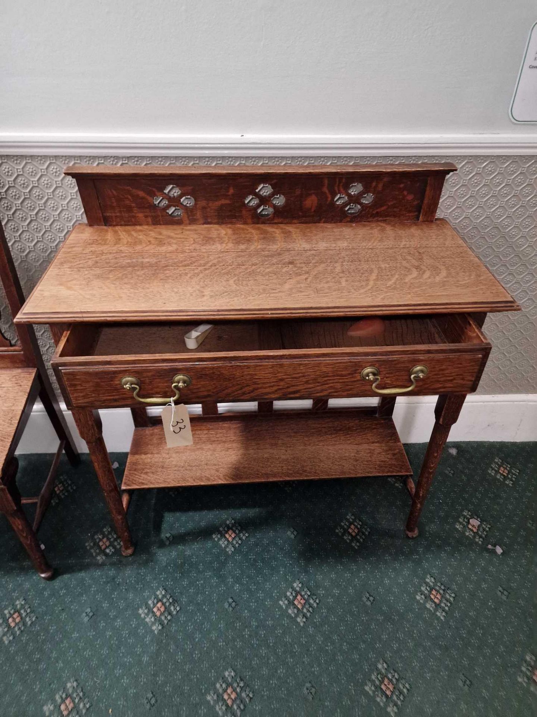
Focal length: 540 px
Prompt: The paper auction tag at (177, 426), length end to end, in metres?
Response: About 0.083 metres

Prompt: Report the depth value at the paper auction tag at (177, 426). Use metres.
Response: About 1.060 metres

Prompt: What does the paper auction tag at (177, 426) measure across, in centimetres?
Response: About 5.2 centimetres

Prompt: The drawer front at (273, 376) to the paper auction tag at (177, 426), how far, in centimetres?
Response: About 22.0 centimetres

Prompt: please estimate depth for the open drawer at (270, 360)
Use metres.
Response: About 0.989 metres

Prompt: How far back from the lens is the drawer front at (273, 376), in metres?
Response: About 1.010 metres

